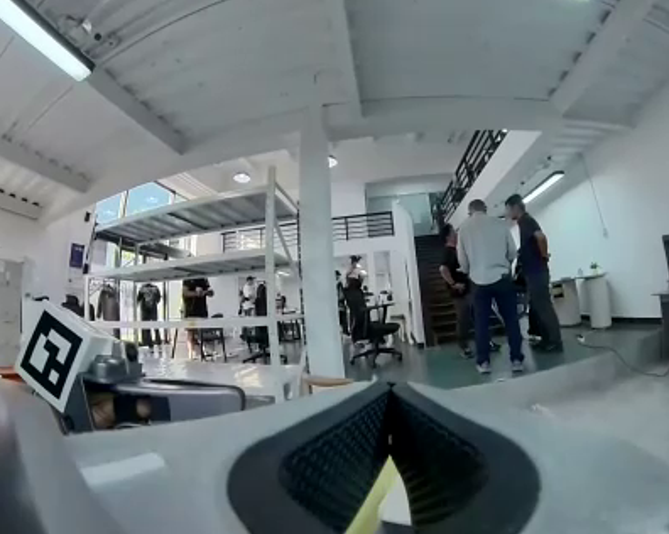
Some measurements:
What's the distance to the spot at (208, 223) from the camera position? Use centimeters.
230.1 centimeters
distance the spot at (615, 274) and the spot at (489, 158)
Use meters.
2.819 meters
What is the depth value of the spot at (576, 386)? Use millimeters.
1496 millimeters
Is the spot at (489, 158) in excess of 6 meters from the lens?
No
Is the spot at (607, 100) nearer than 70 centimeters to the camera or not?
No
